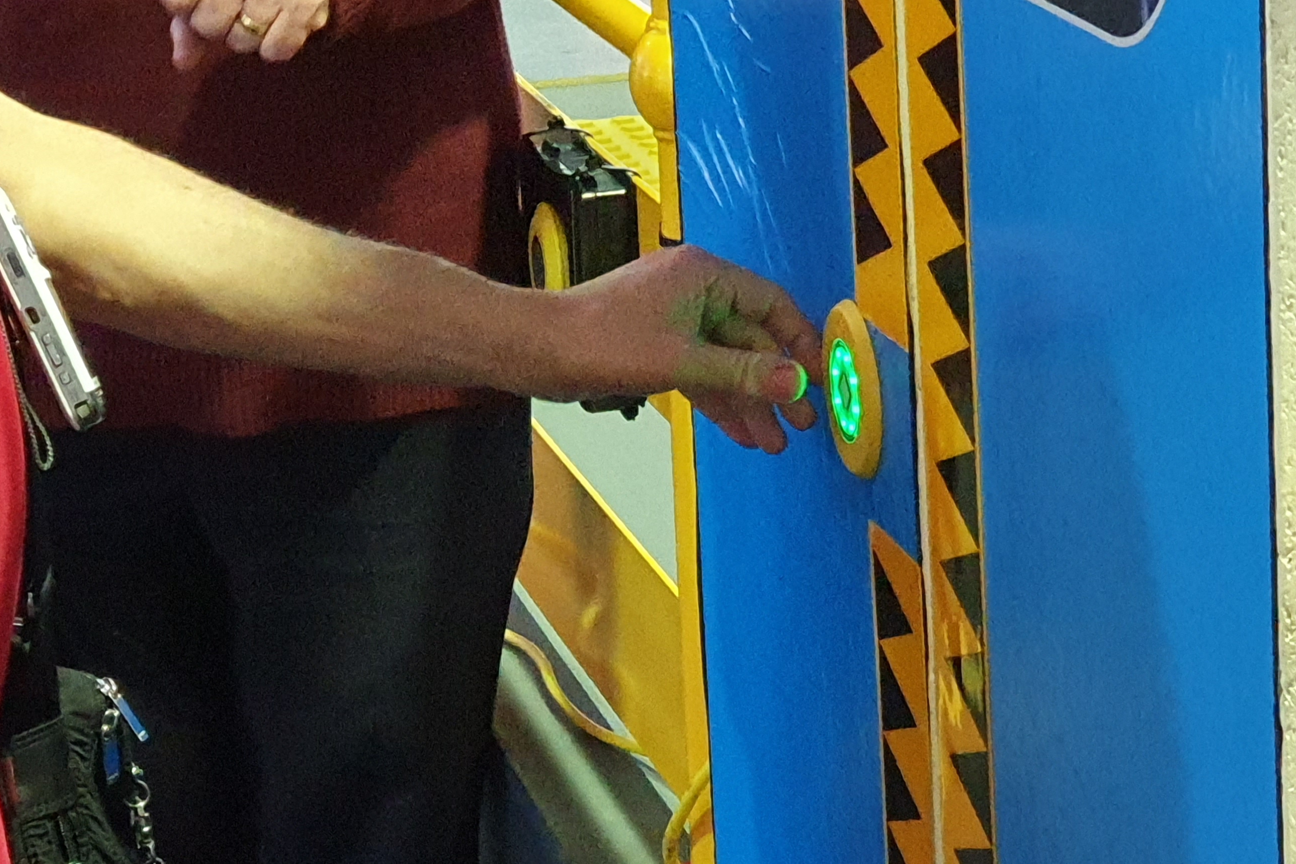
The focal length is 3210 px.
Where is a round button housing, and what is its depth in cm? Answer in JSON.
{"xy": [852, 390], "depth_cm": 161.0}
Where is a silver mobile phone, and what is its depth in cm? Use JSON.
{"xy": [35, 305], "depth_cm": 140.5}
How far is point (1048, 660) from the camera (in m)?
1.475
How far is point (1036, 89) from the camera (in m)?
1.395
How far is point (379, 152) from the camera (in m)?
2.026
